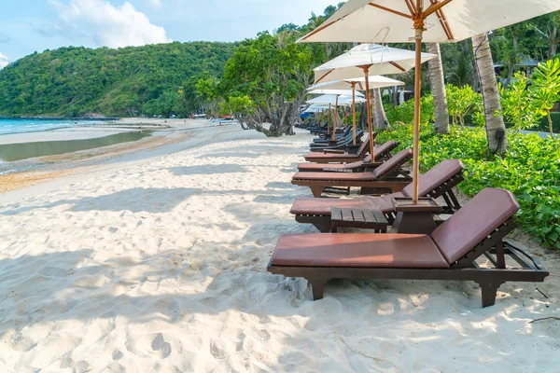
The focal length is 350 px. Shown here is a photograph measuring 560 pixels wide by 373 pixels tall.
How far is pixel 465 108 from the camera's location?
10.0 m

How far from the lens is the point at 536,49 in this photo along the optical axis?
30469 millimetres

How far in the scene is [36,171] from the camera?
48.2ft

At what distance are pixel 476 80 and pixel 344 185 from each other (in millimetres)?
31612

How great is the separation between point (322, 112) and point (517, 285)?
2580cm

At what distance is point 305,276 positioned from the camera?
262 cm

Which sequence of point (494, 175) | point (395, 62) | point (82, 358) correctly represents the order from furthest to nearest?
point (395, 62) > point (494, 175) > point (82, 358)

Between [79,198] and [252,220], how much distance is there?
11.5ft

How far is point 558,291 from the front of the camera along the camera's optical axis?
2617mm

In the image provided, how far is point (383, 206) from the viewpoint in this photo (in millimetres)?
3822

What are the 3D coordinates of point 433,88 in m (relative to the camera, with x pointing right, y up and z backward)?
(3.82, 2.45, -8.72)

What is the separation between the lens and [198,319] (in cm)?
250

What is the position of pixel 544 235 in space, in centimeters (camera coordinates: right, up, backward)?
(236, -44, -312)

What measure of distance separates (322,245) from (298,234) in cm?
33

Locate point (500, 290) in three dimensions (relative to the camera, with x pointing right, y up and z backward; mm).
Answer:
(1710, -806, -2713)

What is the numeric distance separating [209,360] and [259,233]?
2254mm

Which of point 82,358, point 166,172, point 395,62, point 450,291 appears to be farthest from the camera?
point 166,172

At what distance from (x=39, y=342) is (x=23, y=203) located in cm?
522

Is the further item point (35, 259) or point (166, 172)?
point (166, 172)

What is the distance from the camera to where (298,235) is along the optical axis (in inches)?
122

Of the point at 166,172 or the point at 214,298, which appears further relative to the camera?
the point at 166,172

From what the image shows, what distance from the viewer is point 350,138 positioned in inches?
440

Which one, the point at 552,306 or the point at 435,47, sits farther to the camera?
the point at 435,47
